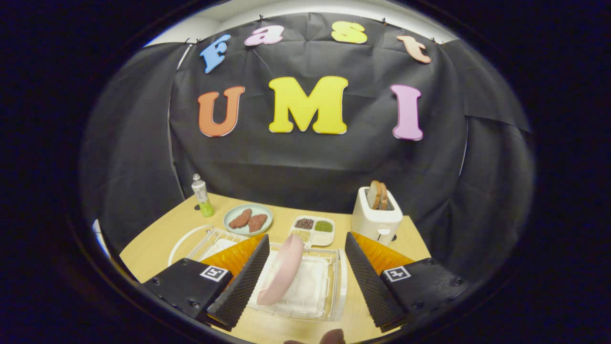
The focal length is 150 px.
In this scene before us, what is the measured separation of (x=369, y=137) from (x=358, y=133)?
5.6cm

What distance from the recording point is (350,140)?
2.124 feet

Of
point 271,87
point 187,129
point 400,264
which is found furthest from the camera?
point 187,129

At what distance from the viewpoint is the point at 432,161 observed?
24.08 inches

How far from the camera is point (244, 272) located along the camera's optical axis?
0.074 m

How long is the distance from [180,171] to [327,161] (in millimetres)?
994

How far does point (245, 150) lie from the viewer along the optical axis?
706 mm

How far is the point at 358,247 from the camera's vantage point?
0.112 metres

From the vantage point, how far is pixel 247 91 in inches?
22.72

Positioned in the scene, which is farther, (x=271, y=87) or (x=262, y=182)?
(x=262, y=182)

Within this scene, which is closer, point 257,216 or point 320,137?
point 257,216

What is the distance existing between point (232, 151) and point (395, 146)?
0.802 m

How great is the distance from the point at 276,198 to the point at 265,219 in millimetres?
227

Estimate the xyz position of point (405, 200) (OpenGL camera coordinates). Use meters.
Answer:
(0.528, -0.157, -0.717)

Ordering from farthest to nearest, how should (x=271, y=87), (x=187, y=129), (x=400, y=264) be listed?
1. (x=187, y=129)
2. (x=271, y=87)
3. (x=400, y=264)

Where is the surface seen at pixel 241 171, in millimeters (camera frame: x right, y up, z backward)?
(-360, 25, -752)

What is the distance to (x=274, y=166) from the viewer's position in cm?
72.3

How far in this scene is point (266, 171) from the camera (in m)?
0.737

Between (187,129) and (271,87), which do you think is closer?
(271,87)

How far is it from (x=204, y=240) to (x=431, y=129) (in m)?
1.068

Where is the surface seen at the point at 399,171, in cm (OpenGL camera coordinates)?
(44.4, 2.1, -66.9)

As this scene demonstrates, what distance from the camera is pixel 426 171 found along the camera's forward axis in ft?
2.092

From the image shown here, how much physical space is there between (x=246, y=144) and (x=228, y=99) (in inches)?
11.46
